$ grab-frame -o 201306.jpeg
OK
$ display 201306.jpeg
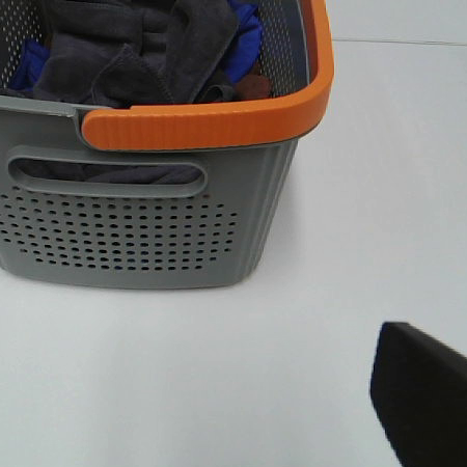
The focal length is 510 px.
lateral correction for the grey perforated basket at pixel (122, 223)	left
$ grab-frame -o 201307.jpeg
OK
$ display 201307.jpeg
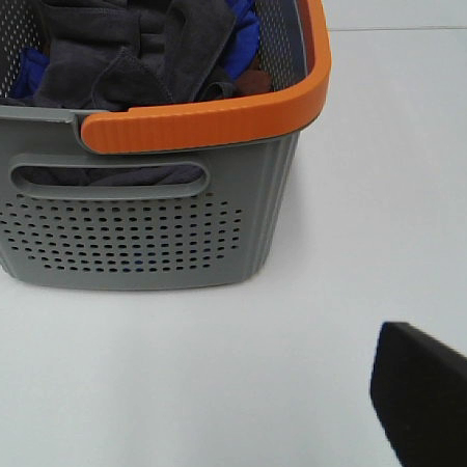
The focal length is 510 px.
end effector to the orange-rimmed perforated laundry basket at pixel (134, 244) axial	235 mm
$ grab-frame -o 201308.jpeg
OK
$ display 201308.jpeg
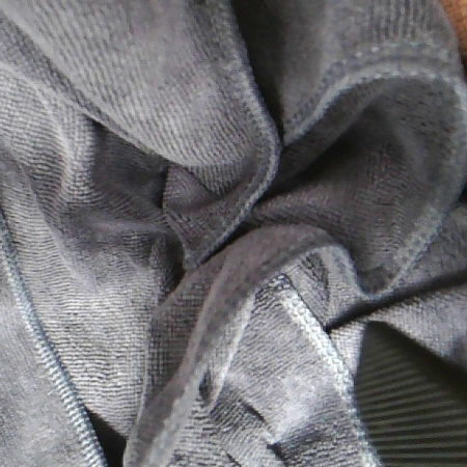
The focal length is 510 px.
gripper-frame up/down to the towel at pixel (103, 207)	up by 21 mm
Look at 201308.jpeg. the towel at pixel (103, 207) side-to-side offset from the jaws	left by 21 mm
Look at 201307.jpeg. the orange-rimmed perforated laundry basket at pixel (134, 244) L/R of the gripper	left
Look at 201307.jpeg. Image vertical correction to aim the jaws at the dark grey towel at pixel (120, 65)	up
